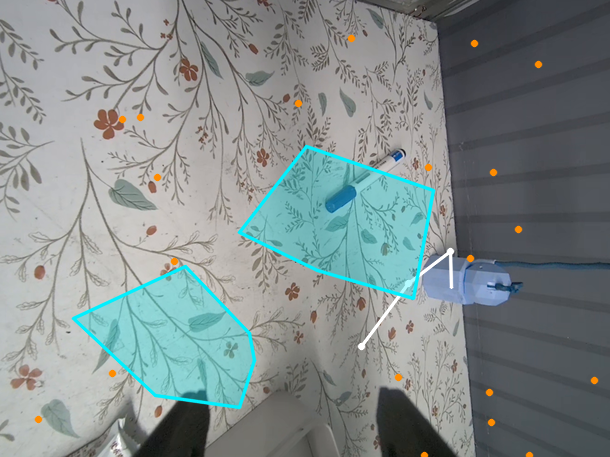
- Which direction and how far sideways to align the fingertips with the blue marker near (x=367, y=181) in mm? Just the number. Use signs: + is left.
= -91
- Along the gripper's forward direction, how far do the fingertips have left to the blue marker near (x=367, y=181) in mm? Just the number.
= 281
